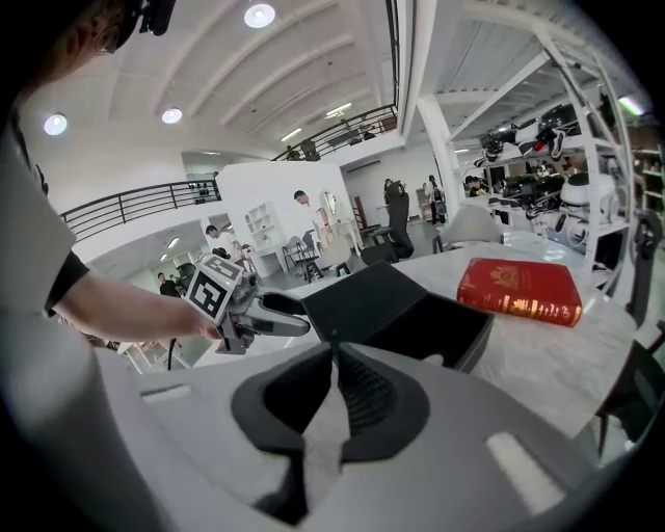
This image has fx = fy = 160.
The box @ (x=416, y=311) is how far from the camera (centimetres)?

About 24.8 cm.

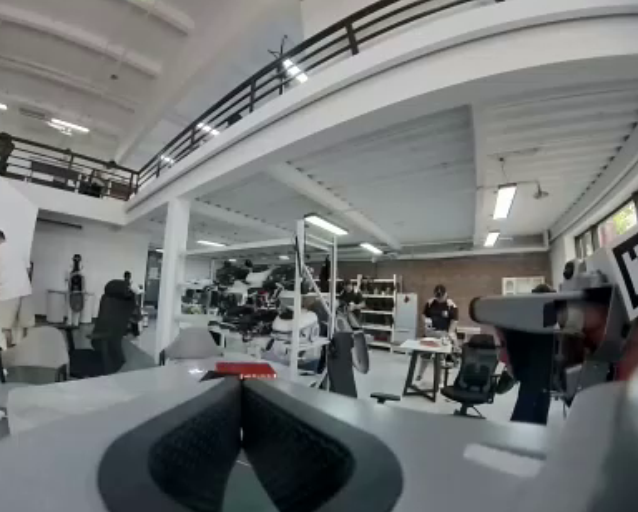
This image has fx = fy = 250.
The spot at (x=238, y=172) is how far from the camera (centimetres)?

About 247.9 cm.

